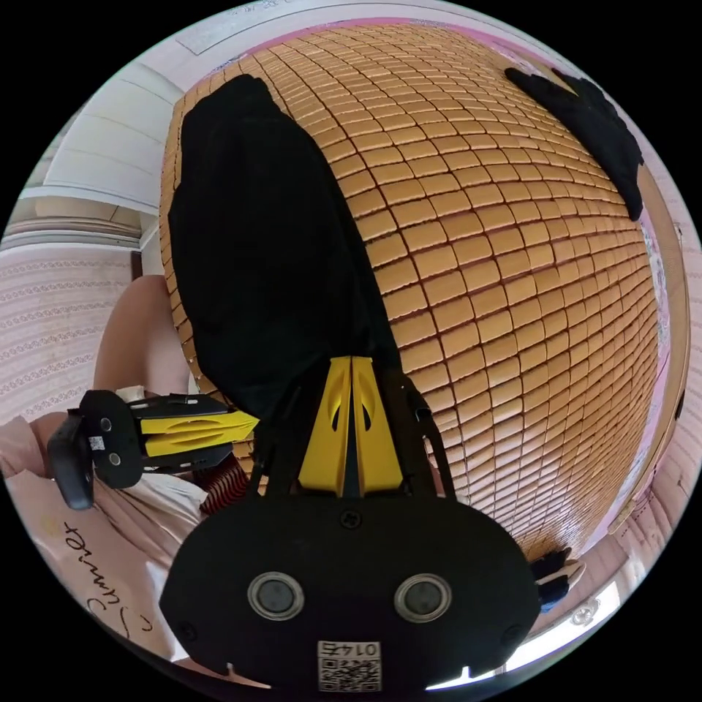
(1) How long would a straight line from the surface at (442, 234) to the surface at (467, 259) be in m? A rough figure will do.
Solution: It's about 0.03 m.
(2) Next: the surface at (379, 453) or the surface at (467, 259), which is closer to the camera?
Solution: The closer one is the surface at (379, 453).
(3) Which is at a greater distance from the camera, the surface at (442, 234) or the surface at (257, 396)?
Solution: Probably the surface at (257, 396).
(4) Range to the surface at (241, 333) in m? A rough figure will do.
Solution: Roughly 0.18 m.
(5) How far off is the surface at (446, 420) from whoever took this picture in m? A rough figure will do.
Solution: I'd estimate 0.18 m.
